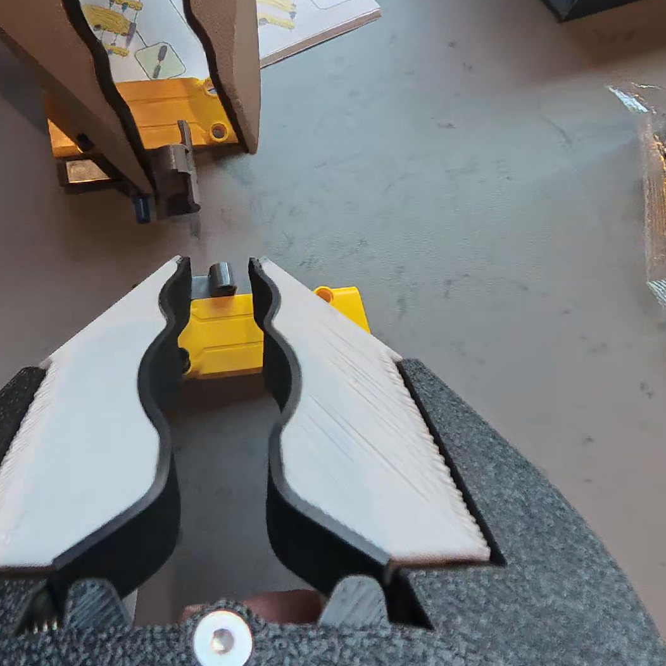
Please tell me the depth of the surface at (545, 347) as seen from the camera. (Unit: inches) 7 inches
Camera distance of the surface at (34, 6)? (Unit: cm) 12 centimetres
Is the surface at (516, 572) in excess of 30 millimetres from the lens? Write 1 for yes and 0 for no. 1
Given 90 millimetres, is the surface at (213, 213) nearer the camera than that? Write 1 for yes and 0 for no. 0
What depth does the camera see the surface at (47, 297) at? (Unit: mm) 159 millimetres
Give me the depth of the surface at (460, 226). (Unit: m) 0.19 metres
